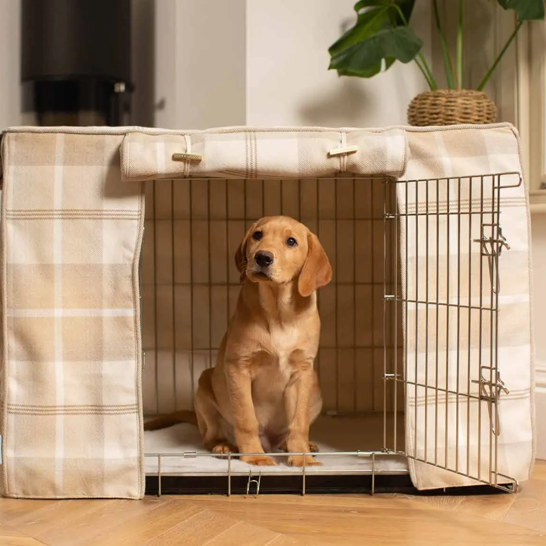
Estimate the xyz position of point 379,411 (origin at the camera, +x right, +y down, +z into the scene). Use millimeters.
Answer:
(400, 523, 2884)

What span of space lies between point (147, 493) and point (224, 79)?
177 cm

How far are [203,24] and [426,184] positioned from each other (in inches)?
67.2

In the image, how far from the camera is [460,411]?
2.04 m

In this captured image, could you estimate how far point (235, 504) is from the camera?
197cm

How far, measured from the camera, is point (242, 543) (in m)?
1.69

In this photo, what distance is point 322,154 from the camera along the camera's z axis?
6.41 ft

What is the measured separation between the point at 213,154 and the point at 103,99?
1.98 m

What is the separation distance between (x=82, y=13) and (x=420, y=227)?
2.31 m

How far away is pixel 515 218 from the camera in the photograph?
2.05m

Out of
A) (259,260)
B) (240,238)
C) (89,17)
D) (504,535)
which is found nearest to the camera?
(504,535)

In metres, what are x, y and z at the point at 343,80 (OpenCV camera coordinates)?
(0.27, -0.74, 2.95)

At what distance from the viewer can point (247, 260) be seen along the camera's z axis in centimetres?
221

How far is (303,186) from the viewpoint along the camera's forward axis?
2865mm

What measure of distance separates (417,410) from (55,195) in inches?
43.0

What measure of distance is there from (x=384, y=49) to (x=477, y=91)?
14.2 inches

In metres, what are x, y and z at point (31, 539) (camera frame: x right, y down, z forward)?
(-0.54, 0.59, 1.71)

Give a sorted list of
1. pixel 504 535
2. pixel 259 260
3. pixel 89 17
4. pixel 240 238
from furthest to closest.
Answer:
pixel 89 17 → pixel 240 238 → pixel 259 260 → pixel 504 535

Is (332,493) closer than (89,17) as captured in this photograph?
Yes

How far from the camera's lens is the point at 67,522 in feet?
5.95

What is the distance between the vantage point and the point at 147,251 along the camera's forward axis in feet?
9.34

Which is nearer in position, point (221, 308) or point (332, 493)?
point (332, 493)
